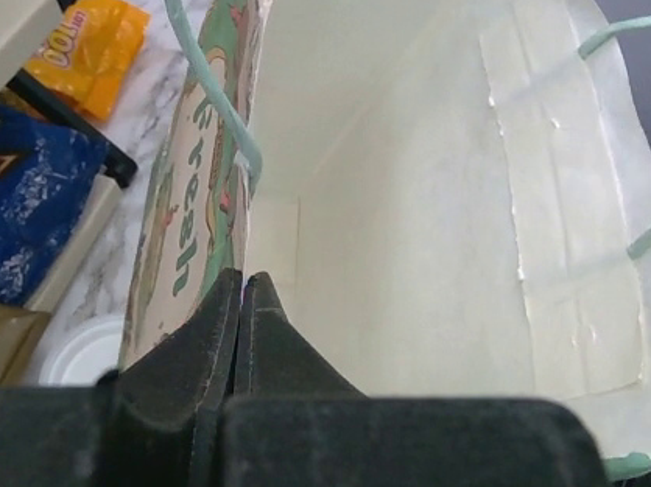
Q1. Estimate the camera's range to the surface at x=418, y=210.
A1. 10.6 inches.

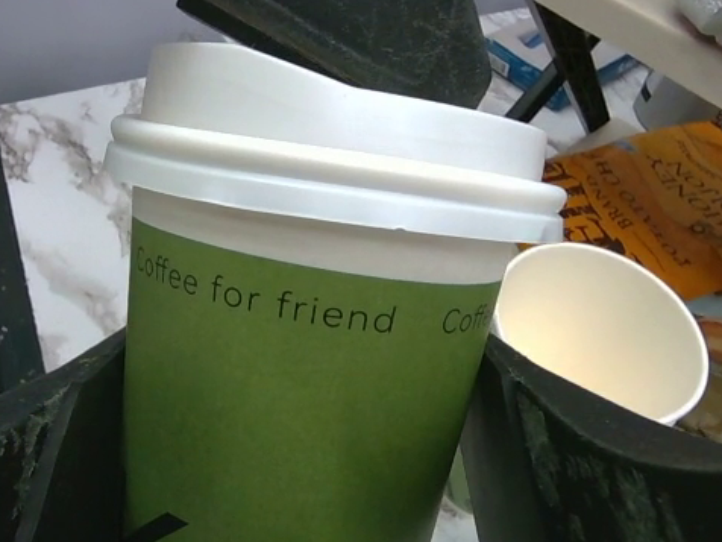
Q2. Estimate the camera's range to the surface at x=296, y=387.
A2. 3.4 inches.

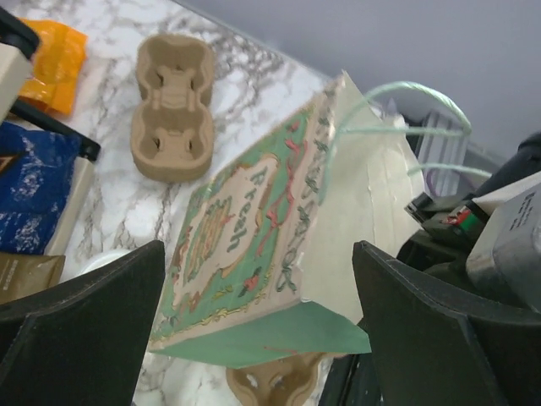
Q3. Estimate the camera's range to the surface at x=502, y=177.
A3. 6.6 inches.

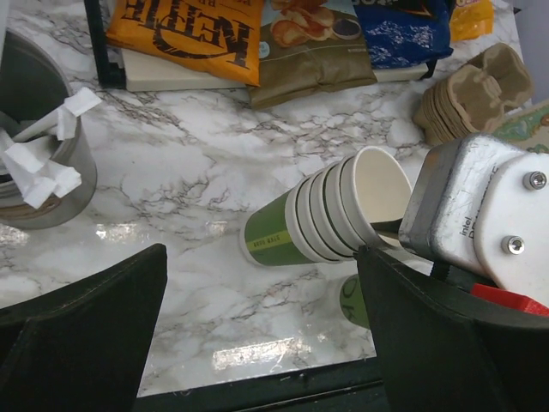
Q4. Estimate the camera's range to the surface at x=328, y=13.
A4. 17.1 inches.

